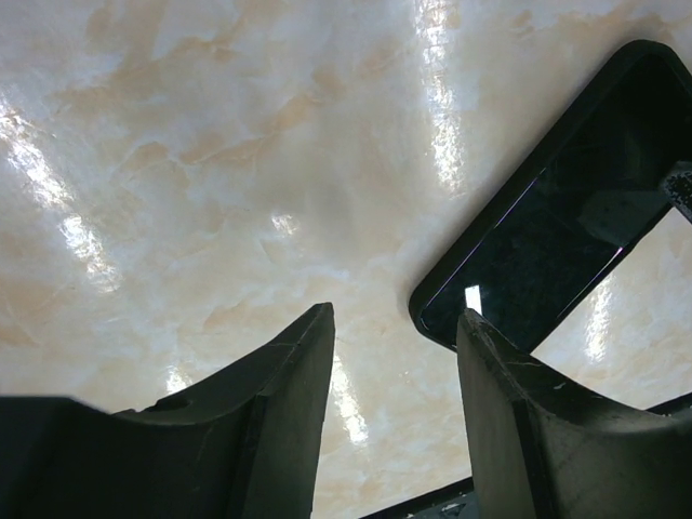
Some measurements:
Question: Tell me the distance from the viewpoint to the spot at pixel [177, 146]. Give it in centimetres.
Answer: 16.0cm.

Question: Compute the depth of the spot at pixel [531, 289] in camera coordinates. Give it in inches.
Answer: 8.3in.

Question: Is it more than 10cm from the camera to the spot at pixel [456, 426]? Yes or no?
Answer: Yes.

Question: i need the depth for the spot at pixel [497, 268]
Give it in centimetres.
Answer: 20.1cm.

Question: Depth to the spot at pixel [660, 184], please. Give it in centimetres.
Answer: 19.3cm.

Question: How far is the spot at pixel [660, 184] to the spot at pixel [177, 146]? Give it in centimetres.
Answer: 19.7cm.

